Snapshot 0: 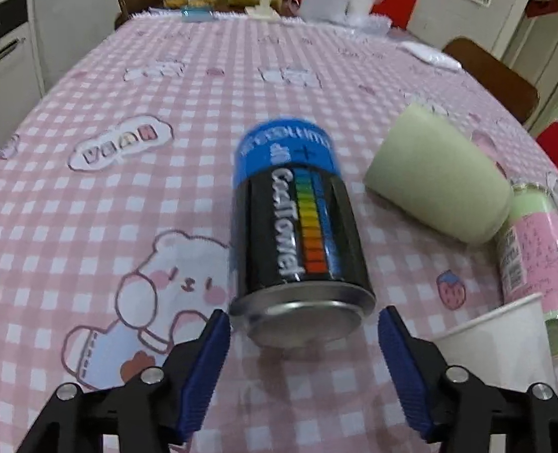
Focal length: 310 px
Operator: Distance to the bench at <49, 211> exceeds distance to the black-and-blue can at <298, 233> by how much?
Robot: 0.061 meters.
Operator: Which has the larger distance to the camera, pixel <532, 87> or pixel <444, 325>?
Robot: Pixel <532, 87>.
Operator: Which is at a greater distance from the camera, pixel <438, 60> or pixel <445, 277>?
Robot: Pixel <438, 60>.
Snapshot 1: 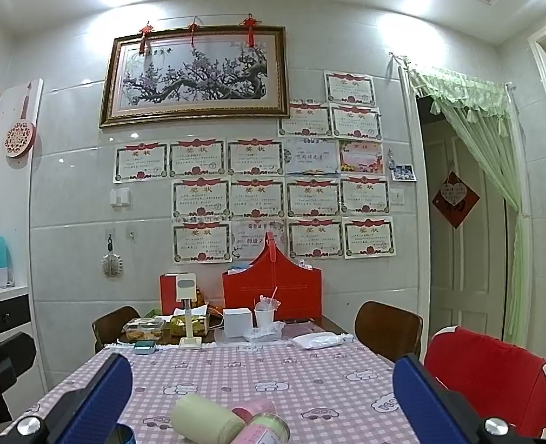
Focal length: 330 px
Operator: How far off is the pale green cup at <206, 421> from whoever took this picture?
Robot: 0.425 meters.
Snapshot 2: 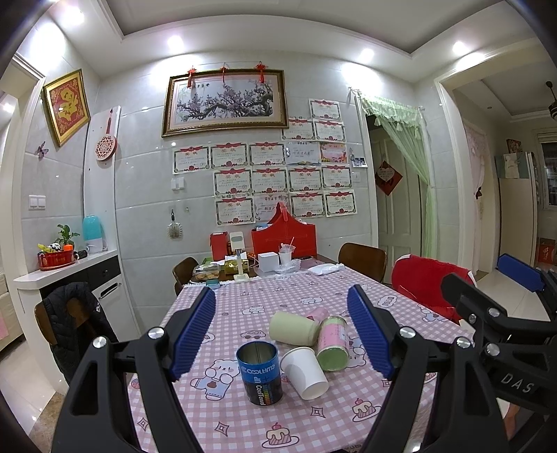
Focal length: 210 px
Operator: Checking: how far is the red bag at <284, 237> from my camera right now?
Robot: 1.374 meters.
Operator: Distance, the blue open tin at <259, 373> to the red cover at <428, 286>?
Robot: 0.779 meters.
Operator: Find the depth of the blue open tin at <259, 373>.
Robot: 0.274 meters.
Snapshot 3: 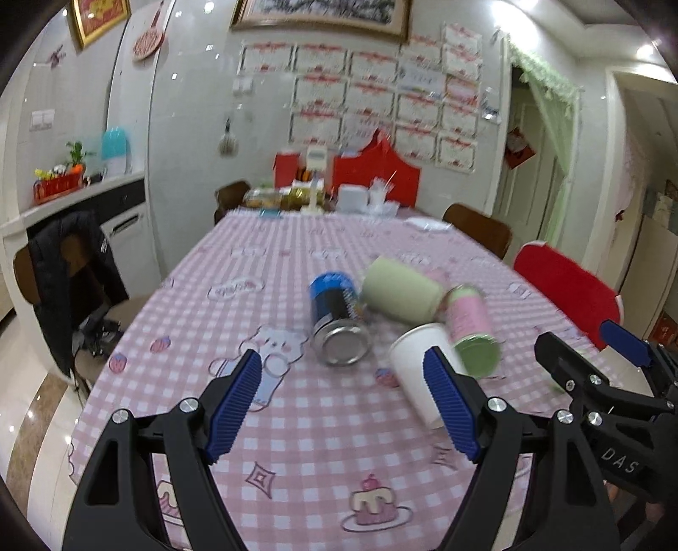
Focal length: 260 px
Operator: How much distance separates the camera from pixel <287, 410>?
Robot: 0.226 meters.
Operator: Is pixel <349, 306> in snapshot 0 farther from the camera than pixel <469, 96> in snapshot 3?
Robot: No.
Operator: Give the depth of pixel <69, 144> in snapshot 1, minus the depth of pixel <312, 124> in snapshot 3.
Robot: 0.358 meters.
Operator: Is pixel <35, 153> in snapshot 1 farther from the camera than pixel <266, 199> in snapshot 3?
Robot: Yes.
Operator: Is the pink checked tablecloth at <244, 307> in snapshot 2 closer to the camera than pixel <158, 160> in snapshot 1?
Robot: Yes.
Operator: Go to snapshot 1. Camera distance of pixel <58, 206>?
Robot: 1.478 meters.
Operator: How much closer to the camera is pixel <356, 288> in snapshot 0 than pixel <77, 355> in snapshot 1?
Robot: 1.306 meters.
